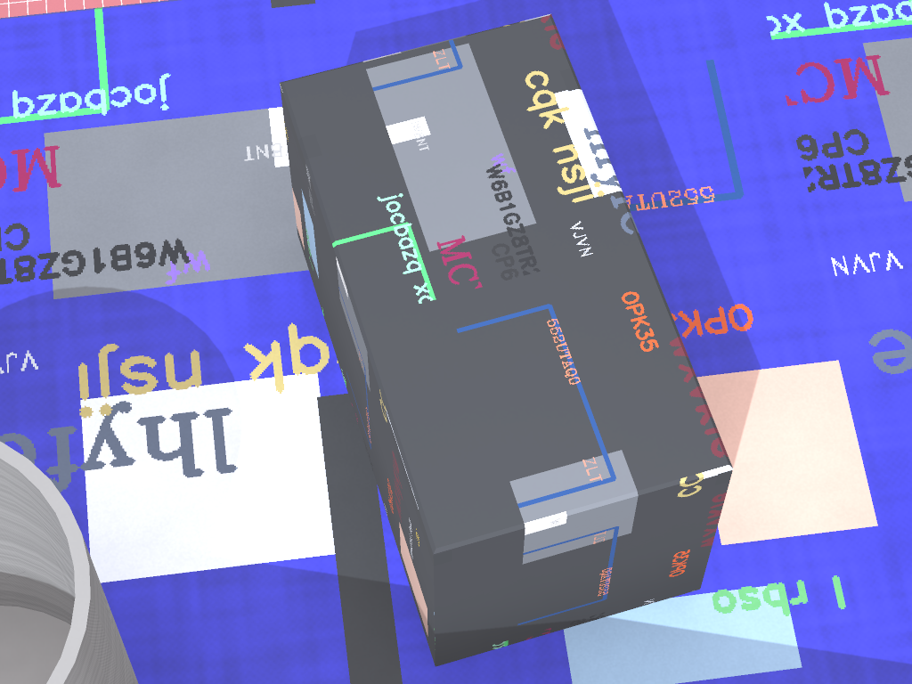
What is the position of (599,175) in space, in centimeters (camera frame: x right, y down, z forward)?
(3.3, -3.8, 51.4)

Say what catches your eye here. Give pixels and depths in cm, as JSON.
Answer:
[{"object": "box", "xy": [501, 338], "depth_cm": 49.4}]

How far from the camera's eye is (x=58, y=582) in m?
0.508

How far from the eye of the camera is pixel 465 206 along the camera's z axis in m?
0.510

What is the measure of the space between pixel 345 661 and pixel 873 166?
196 millimetres

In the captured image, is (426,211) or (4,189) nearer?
(426,211)

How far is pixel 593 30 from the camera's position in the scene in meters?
0.621

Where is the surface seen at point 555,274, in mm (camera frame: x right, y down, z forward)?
(22, -15, 502)

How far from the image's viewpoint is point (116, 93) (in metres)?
0.611

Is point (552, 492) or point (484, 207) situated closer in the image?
point (552, 492)

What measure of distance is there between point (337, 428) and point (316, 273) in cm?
3.9

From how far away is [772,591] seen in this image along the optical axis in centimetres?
54.4

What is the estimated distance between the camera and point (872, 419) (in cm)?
56.6

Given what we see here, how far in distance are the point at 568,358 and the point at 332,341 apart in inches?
3.85

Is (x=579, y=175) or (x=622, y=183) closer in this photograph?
(x=579, y=175)

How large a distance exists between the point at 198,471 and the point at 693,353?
13.0cm

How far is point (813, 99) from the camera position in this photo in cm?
61.0

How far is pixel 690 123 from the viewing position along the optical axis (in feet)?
1.990
